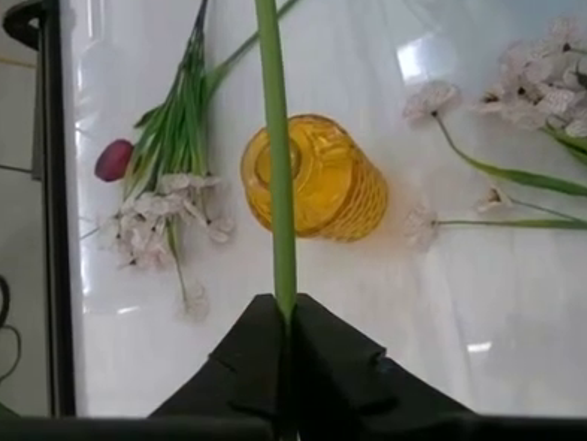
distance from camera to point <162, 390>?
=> About 15.7 in.
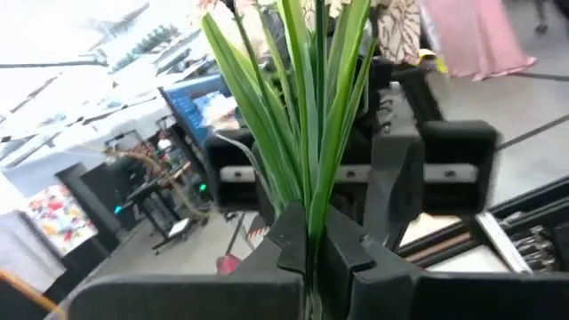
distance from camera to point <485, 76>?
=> About 134.4 in.
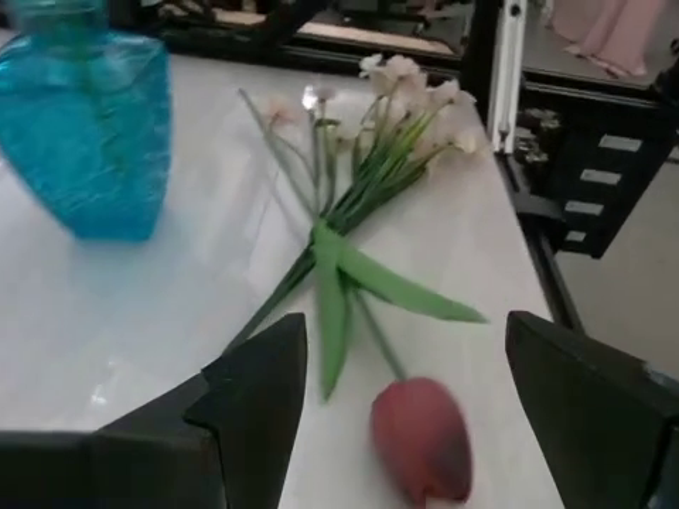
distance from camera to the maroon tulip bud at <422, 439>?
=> About 6.1 in.
